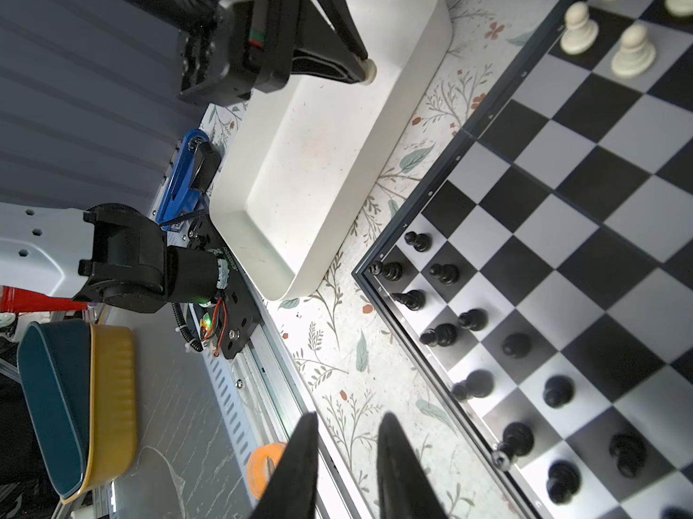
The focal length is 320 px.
The surface at (177, 515) nearer to the lens than the surface at (110, 255)? Yes or no?
no

The surface at (317, 114) nearer to the lens than the surface at (487, 155)? Yes or no?
no

The surface at (34, 402) nearer to the lens than the surface at (374, 296)? Yes or no?
no

From the surface at (317, 114), how far is the surface at (34, 402)? Give it in meters.
about 0.652 m

what is distance of the surface at (440, 487) to the camera
Give it in meters.
about 0.207 m

